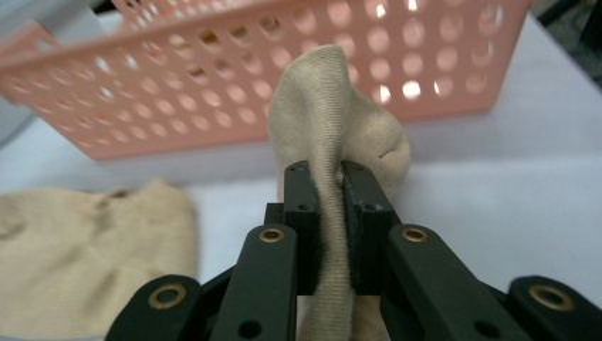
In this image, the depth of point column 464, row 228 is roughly 128 millimeters.
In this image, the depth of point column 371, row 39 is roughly 136 millimeters.
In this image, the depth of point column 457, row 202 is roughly 136 millimeters.
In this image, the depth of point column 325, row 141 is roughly 95 millimeters.
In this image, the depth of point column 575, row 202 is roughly 123 millimeters.
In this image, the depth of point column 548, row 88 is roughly 165 millimeters.
